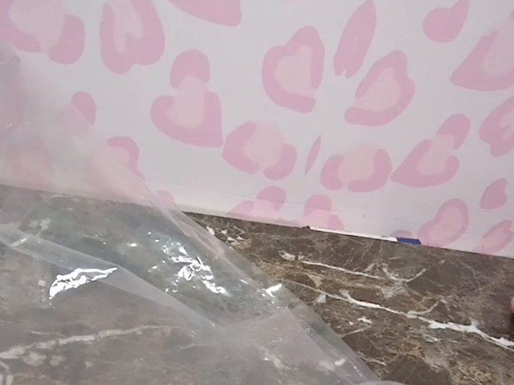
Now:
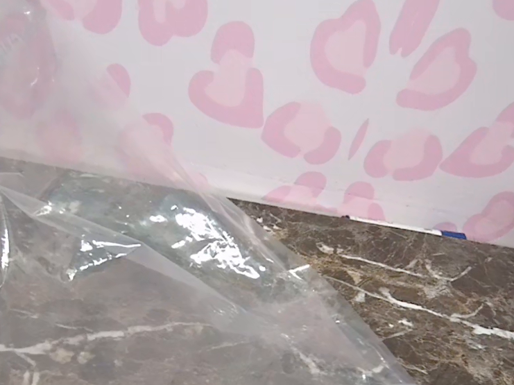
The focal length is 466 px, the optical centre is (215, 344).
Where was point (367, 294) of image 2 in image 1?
[328, 295]
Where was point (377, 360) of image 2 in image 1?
[338, 355]
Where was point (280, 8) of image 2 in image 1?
[231, 37]
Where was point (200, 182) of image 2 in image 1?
[166, 201]
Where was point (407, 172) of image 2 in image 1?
[361, 184]
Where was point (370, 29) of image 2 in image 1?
[315, 53]
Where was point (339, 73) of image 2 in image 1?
[290, 94]
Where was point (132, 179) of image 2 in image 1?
[100, 198]
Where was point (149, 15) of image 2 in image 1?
[110, 46]
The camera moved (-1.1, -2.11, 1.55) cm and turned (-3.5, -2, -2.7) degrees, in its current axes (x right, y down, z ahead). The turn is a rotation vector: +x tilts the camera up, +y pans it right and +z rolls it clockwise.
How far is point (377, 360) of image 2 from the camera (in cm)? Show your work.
Match in image 1: (338, 355)
Lens distortion: small
With the camera's turn undone = (338, 355) rotated by (3.5, 2, 2.7) degrees = (356, 333)
Parallax in y = 333 - 360 = -27 px
Pixels from centre = 333 - 344 = -11 px
Depth = (focal length × move down - pixels from centre × move ahead) / parallax = (466 × (-2.11) - (-11) × 1.55) / (-27) = (-983.26 - (-17.05)) / (-27) = -966.21 / (-27) = 35.8 cm
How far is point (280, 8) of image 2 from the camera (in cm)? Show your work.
Match in image 1: (231, 37)
Lens distortion: small, but non-square pixels can throw off triangulation
Depth by eye ≈ 35.1 cm
